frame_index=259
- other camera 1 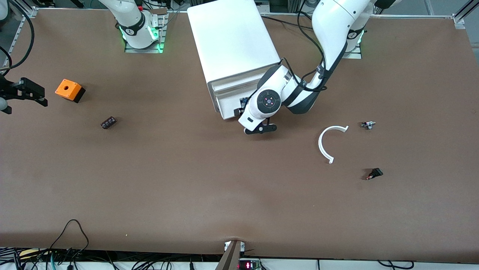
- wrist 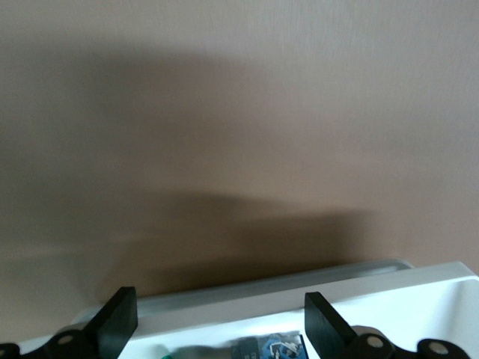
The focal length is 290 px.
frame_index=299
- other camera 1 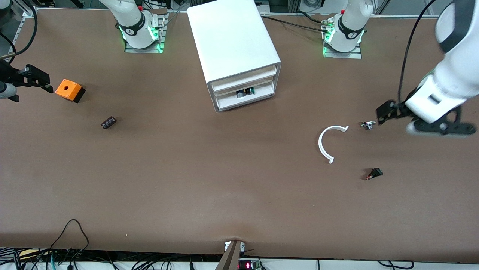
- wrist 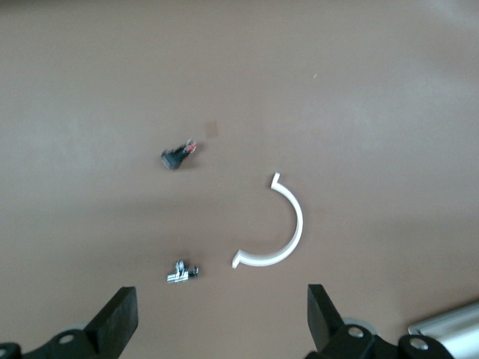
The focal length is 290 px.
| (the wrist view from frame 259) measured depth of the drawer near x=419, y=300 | 19.2 cm |
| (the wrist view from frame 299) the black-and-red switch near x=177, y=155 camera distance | 52.2 cm |
